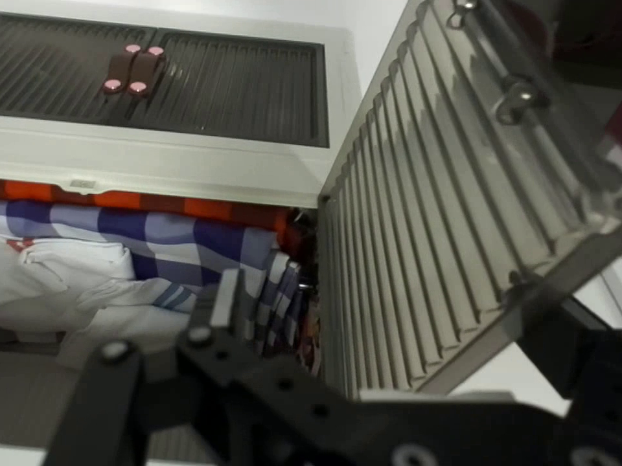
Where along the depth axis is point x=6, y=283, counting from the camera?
about 45.1 cm
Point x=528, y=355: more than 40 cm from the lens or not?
no
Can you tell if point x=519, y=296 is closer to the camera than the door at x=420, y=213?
yes
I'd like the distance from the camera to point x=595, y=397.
about 9.2 cm
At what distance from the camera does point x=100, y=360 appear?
about 10.2 cm
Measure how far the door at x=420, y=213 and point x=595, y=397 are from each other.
about 12.5 cm
